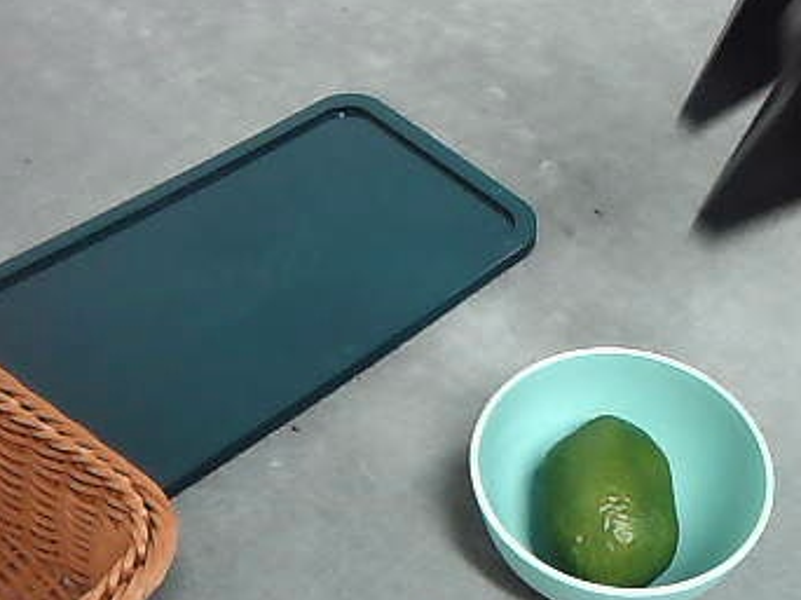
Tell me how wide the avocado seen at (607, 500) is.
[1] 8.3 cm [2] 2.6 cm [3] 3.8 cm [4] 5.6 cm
4
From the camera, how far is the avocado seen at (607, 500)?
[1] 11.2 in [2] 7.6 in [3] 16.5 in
3
